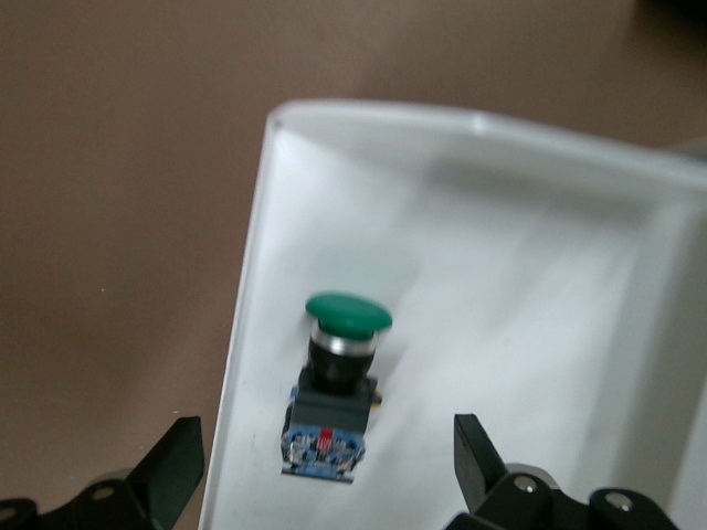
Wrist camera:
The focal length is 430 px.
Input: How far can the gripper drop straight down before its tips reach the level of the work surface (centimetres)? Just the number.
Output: 12.8
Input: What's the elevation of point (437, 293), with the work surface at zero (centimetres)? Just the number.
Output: 2.7
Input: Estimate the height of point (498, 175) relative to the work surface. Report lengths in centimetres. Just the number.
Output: 3.3
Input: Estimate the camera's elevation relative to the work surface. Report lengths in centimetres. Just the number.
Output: 28.3
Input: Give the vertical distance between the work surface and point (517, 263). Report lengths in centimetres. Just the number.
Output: 3.2
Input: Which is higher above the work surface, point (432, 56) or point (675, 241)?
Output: point (675, 241)
